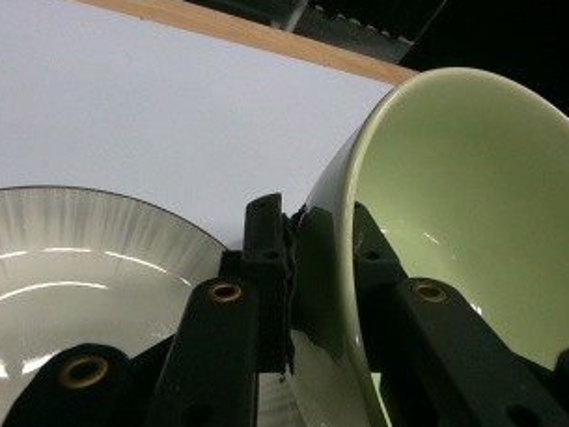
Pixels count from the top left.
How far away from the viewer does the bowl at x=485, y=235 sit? ~0.185 m
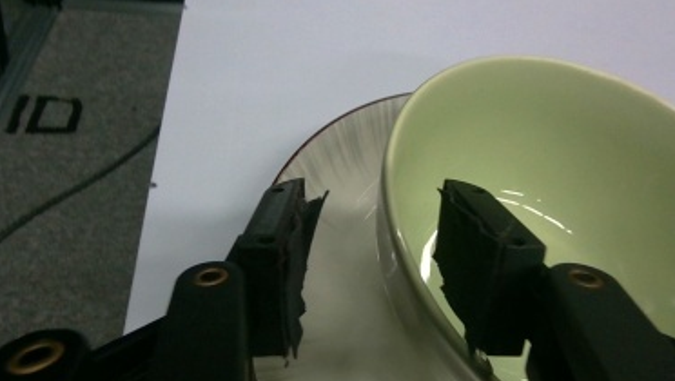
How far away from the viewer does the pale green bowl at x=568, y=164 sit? ~0.168 m
